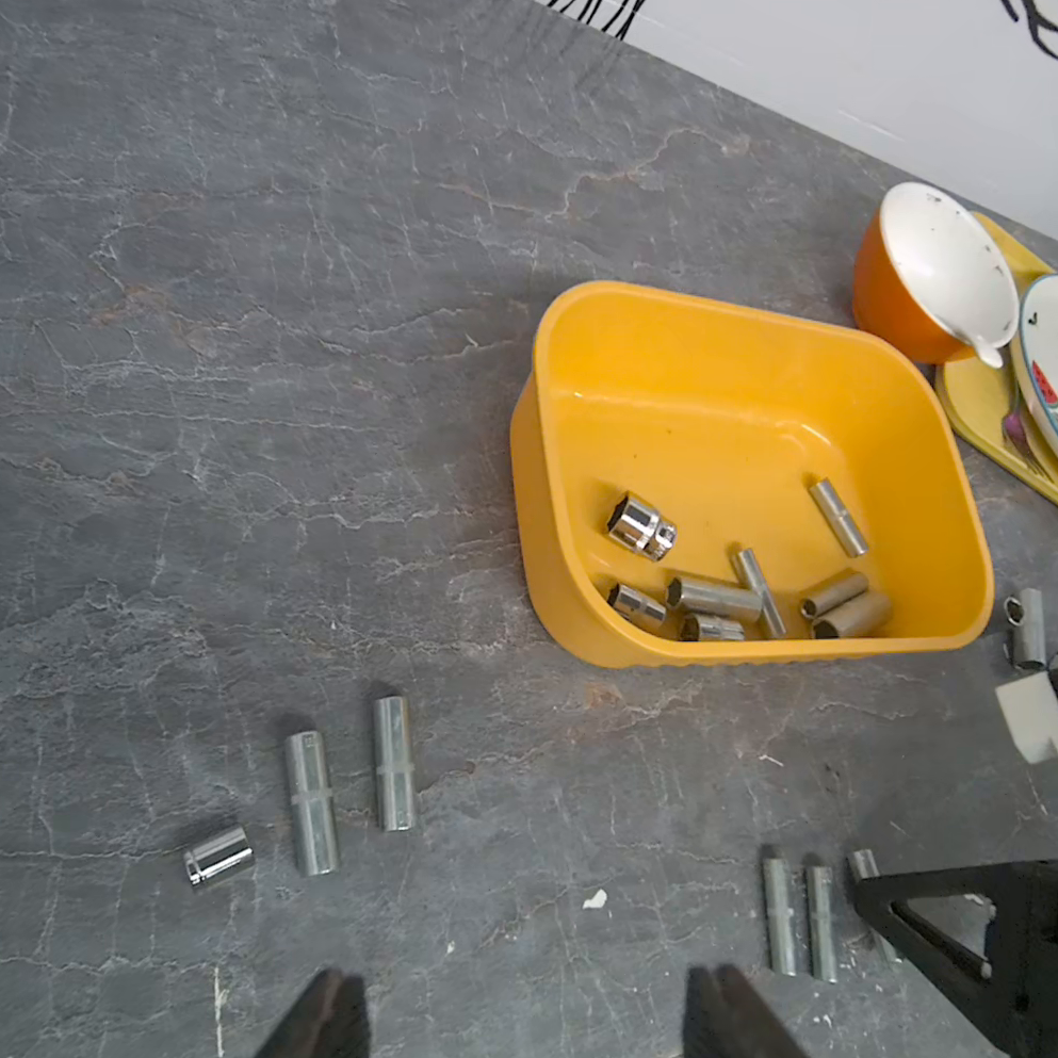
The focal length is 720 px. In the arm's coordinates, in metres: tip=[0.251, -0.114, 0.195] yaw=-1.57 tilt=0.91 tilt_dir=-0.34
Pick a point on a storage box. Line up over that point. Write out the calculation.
Storage box: at (706, 408)
Where the gripper would land: (319, 928)
Offset right in the image ≈ 0.186 m
Offset up in the image ≈ 0.246 m
Image right, in the arm's axes = (cos(yaw), sin(yaw)) = (cos(-1.57), sin(-1.57)) = (0.001, -1.000)
Image up, in the arm's axes = (-sin(yaw), cos(yaw)) = (1.000, 0.001)
Move = offset right * image right + offset up * image up = 0.186 * (0.001, -1.000) + 0.246 * (1.000, 0.001) = (0.246, -0.186) m
Target = tip + move = (0.251, -0.114) + (0.246, -0.186) = (0.497, -0.300) m
Length of the move = sqrt(0.246^2 + (-0.186)^2) = 0.308 m
Lined up to begin with (within 0.02 m)? 0.308 >= 0.02, so no
